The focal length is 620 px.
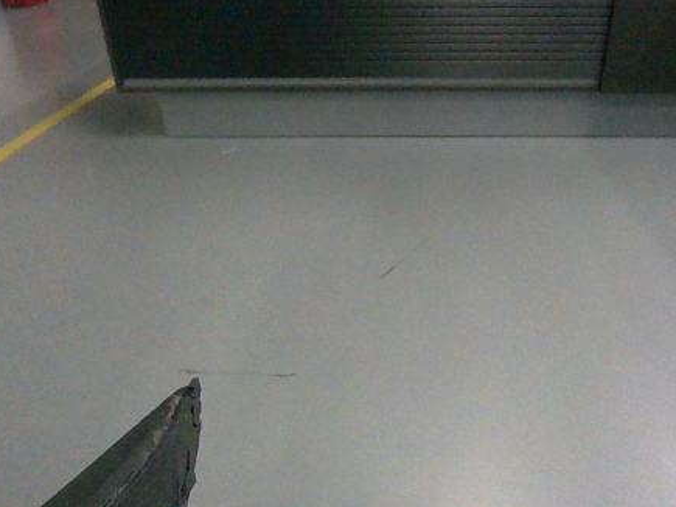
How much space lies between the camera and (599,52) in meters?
1.598

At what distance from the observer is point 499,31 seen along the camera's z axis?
1.610 m

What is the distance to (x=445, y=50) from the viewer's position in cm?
165.2

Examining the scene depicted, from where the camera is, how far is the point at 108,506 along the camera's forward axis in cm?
7.5

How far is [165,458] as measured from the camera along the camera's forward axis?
87 millimetres

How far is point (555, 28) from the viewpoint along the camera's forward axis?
1.586 m

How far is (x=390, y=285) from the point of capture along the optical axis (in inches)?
46.70

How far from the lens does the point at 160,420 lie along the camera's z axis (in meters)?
0.089
